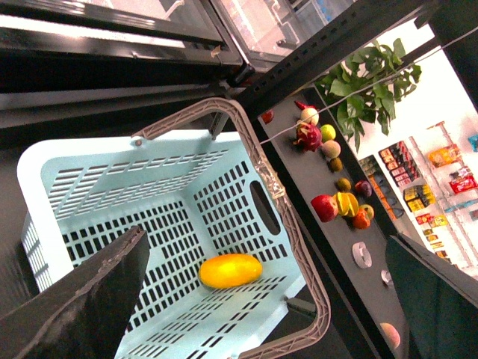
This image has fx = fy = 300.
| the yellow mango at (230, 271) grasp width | 0.06 meters |
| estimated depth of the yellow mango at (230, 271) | 0.56 meters |
